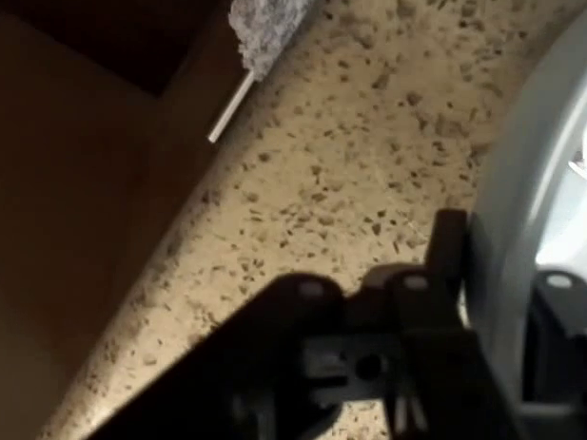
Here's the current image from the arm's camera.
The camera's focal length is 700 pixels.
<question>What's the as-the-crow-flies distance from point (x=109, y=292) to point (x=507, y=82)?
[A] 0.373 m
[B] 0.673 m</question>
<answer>A</answer>
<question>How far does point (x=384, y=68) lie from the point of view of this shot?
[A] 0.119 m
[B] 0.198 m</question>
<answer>B</answer>
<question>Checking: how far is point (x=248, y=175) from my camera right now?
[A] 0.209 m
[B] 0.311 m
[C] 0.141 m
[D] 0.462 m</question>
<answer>A</answer>
